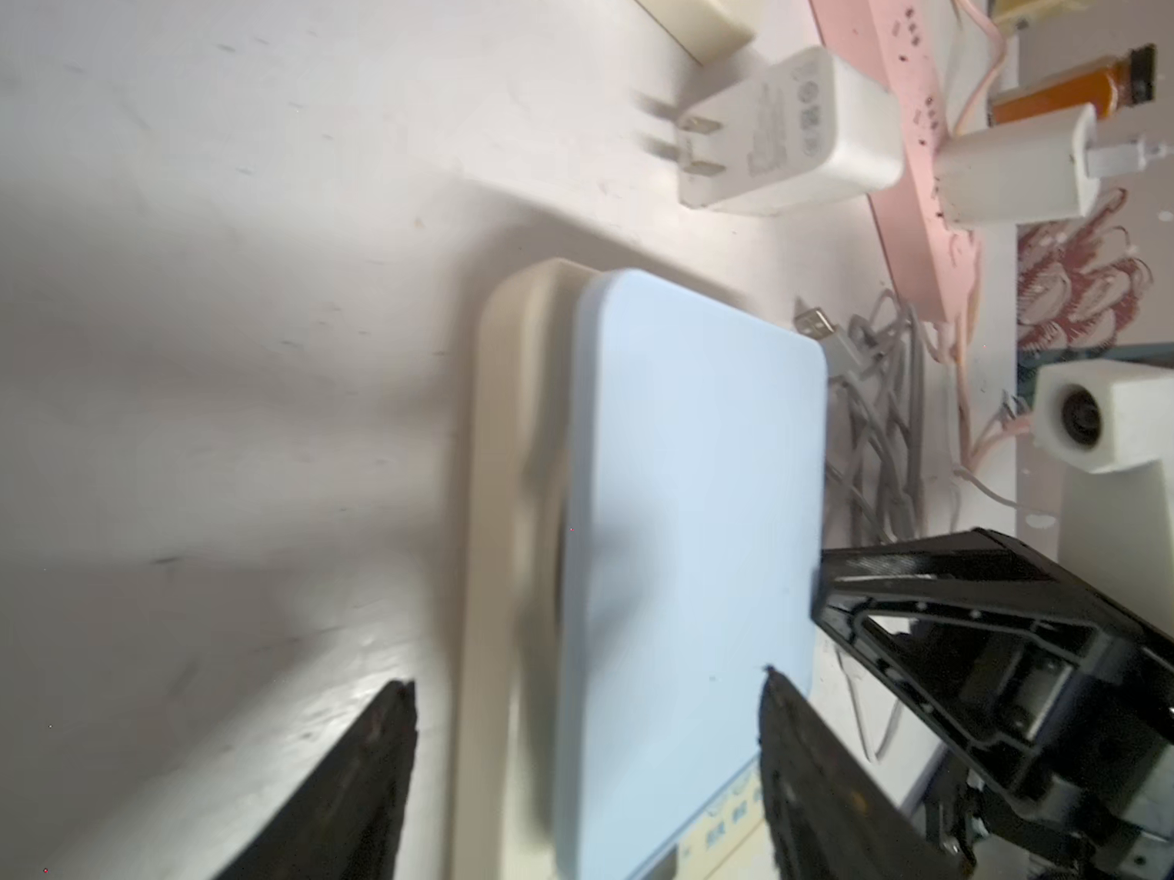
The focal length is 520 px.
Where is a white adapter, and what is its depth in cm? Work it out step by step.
Position in the image: (792, 138)
Edge pixels: (678, 154), (898, 107)
Span in pixels = sqrt((898 - 678)^2 + (154 - 107)^2) = 225 px
Physical span ≈ 7.1 cm
Depth = focal length * physical span / span in pixels = 520 * 7.1 / 225 = 16.4 cm
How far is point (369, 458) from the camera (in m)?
0.110
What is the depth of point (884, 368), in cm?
31.5
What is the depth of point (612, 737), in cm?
11.0
